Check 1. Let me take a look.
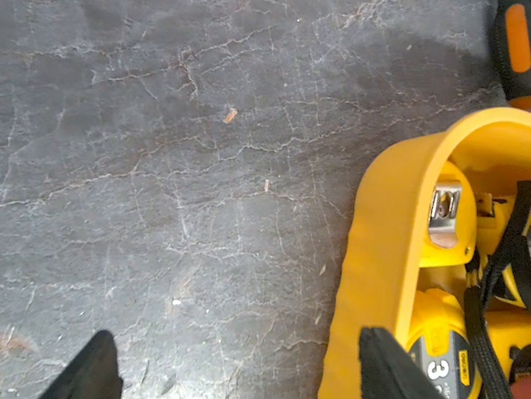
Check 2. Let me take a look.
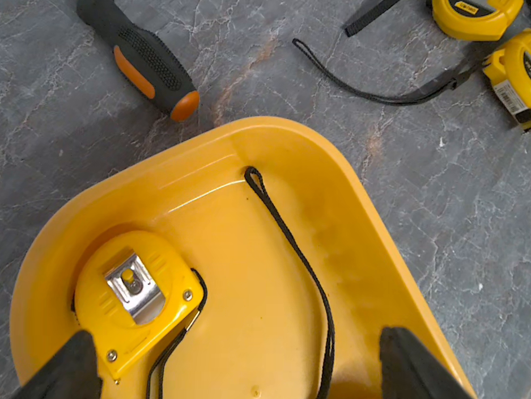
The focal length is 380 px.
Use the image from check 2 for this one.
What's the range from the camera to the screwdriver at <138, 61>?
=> It's about 210 mm away.
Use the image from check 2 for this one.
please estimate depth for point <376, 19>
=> I'd say 294 mm.
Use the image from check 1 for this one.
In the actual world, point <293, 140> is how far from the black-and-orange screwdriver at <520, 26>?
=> It's about 152 mm.
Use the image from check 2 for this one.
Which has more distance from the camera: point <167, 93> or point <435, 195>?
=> Point <435, 195> is deeper.
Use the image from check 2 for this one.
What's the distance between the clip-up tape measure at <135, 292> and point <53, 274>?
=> The distance is about 41 mm.
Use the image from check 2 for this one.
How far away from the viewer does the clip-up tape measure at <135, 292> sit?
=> Roughly 194 mm from the viewpoint.
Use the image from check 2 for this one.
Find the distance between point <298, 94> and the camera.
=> Maybe 266 mm.
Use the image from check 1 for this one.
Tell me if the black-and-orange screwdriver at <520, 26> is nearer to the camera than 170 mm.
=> No.
